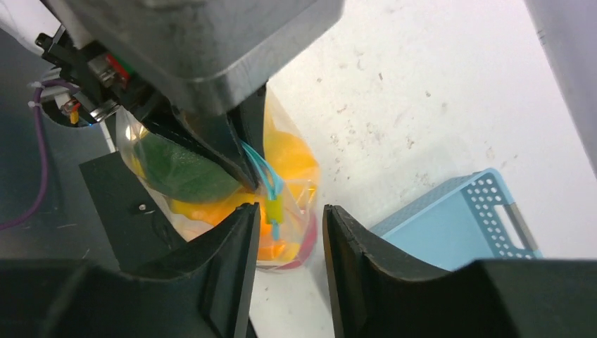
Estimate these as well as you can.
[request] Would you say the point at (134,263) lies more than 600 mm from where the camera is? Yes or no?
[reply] No.
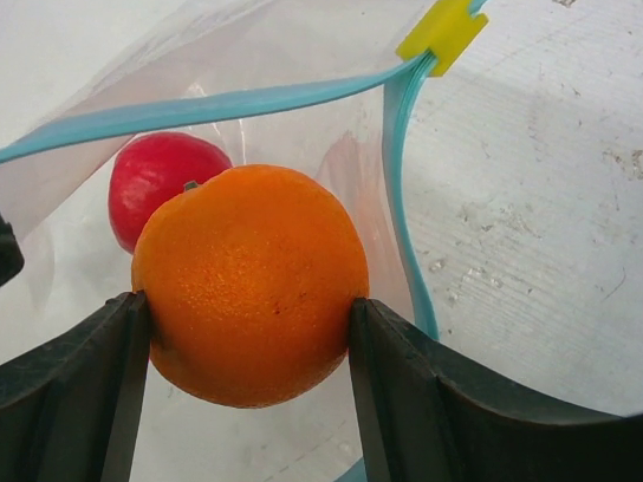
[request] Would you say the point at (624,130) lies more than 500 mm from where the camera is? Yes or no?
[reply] No.
